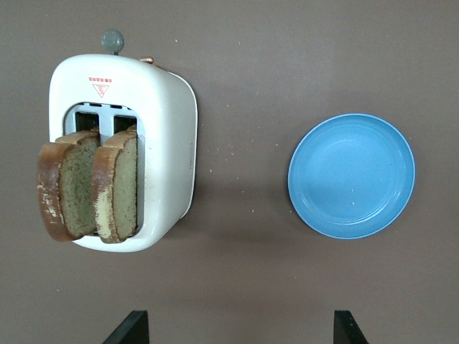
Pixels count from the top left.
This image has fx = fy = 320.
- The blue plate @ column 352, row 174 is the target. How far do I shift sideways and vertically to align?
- right 15.5 cm, then up 6.9 cm
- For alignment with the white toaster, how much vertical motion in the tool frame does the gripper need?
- up 11.3 cm
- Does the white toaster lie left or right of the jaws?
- left
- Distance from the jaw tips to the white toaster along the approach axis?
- 20.2 cm
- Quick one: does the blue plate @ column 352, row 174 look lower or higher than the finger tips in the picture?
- higher
